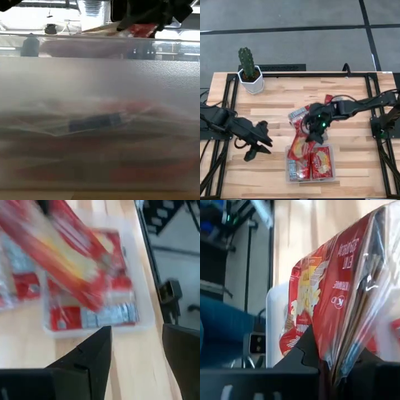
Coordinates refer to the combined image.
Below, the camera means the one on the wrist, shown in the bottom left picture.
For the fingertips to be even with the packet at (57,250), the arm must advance 13.3 centimeters.
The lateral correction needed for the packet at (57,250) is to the left.
